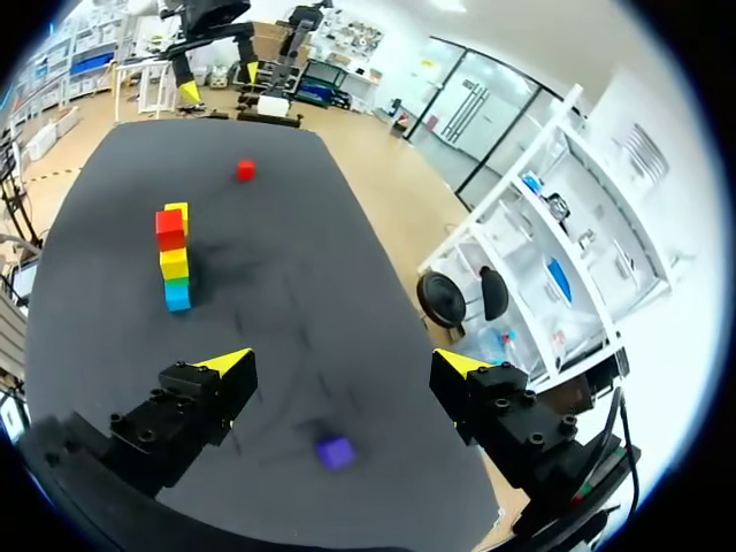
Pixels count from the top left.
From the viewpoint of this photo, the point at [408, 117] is 3231 mm away.
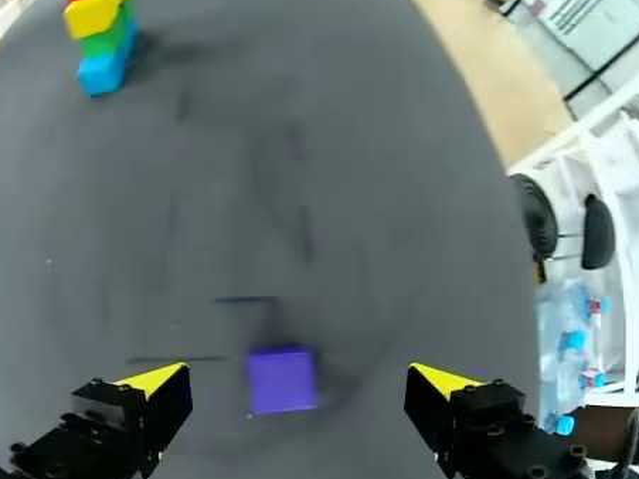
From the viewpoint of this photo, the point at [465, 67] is 1534 mm away.
